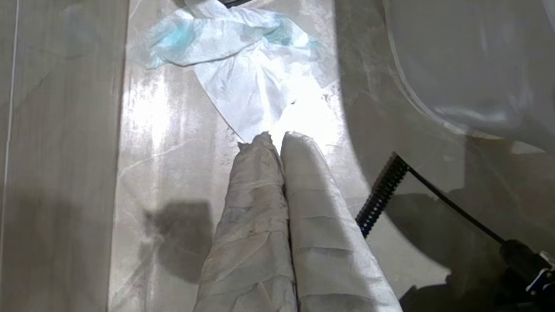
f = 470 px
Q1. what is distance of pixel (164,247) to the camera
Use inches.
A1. roughly 23.4 in

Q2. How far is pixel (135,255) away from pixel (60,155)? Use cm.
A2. roughly 22.0 cm

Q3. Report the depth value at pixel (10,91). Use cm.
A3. roughly 32.1 cm

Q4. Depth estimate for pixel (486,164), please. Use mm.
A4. roughly 650 mm

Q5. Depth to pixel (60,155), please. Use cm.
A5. roughly 41.5 cm

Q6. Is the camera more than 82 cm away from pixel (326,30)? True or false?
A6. false

